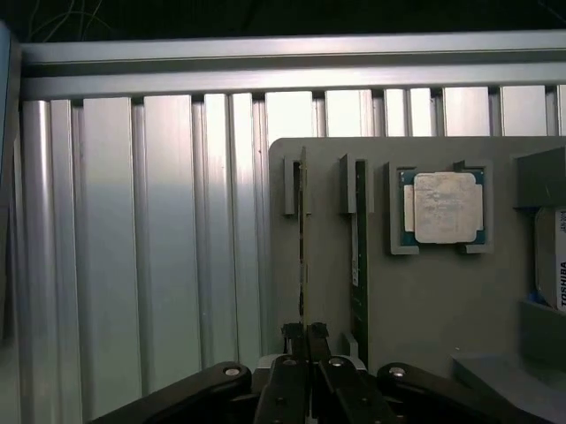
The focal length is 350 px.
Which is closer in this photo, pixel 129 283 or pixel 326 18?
pixel 129 283

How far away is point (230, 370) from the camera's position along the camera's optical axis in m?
0.100

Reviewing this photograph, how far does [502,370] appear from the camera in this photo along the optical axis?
205 mm

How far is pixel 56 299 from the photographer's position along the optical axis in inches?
8.91

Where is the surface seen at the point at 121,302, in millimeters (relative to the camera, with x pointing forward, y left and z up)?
(226, 105, -56)

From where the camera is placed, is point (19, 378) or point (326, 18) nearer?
point (19, 378)

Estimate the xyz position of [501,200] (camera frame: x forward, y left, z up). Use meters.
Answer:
(0.225, -0.143, 0.010)

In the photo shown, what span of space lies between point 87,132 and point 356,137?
0.177 meters

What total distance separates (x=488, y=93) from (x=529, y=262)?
0.117 m

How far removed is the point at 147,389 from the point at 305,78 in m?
0.232

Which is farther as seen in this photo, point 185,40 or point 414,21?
point 414,21

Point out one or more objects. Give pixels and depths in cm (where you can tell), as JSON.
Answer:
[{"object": "grey holder tray", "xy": [416, 300], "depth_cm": 22.3}, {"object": "ram", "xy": [304, 238]}, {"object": "raised rail", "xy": [283, 67], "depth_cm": 23.3}]

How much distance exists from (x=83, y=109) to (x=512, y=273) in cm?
30.3

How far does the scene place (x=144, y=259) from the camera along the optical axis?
228 mm

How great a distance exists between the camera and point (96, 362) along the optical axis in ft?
0.740

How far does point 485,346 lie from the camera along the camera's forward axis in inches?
8.82

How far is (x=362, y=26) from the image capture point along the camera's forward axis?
41.96 inches

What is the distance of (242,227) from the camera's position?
0.753 ft
